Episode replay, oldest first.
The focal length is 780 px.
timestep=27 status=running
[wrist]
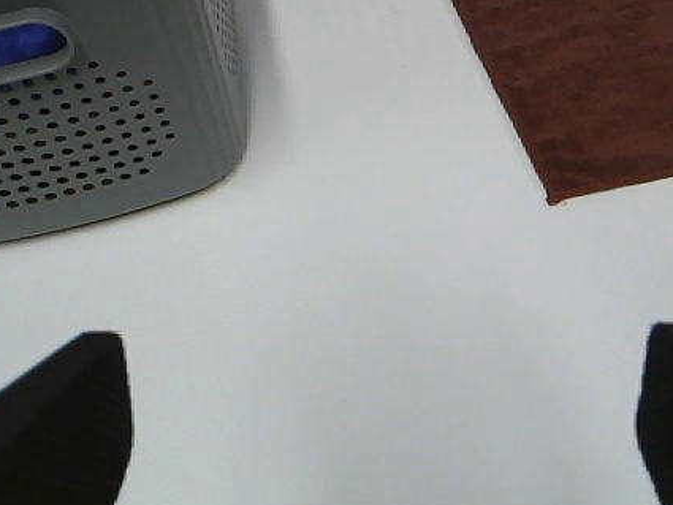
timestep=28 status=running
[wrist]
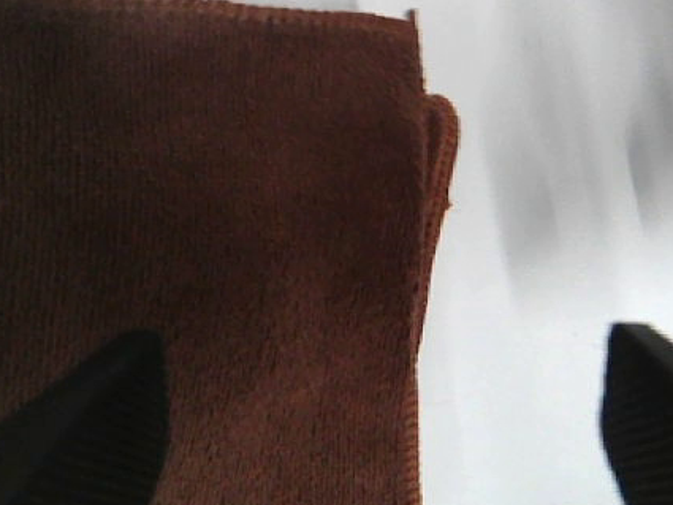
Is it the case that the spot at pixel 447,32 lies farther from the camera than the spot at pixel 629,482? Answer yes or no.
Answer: Yes
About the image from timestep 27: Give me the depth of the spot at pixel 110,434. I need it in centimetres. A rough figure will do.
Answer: Approximately 12 centimeters
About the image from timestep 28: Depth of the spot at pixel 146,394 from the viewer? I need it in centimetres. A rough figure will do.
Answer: Approximately 11 centimeters
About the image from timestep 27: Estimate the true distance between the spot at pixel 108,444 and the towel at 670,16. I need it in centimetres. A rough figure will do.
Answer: Approximately 52 centimeters
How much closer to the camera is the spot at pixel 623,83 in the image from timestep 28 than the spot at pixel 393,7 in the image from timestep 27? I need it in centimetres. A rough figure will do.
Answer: 30 centimeters
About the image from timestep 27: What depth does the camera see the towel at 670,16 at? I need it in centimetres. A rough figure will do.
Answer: Approximately 52 centimeters
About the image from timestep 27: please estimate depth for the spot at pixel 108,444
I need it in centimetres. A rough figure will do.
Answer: Approximately 12 centimeters
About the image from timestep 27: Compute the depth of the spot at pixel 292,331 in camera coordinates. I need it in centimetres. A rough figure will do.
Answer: Approximately 42 centimeters
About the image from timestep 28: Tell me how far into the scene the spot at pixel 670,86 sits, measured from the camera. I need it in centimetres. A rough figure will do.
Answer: Approximately 29 centimeters
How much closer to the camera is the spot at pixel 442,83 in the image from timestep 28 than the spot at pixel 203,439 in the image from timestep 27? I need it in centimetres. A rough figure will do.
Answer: 16 centimeters
